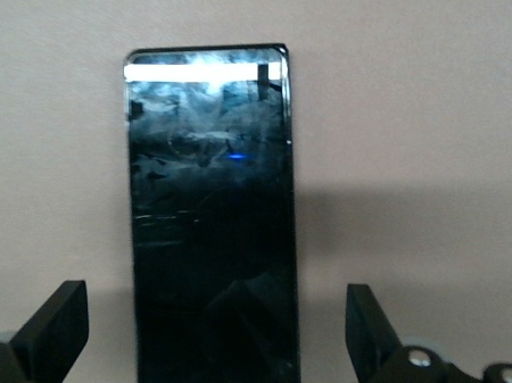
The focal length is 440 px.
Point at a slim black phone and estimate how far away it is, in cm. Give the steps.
Location: (207, 109)
Endpoints: (132, 229), (293, 222)
Size in the image = sqrt((293 - 132)**2 + (229 - 222)**2) = 161 px
Actual size ~ 7.0 cm
Distance = focal length * actual size / size in the image = 440 * 7.0 / 161 = 19.1 cm
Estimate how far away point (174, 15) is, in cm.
20.1
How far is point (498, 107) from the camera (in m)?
0.20
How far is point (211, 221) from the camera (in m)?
0.19
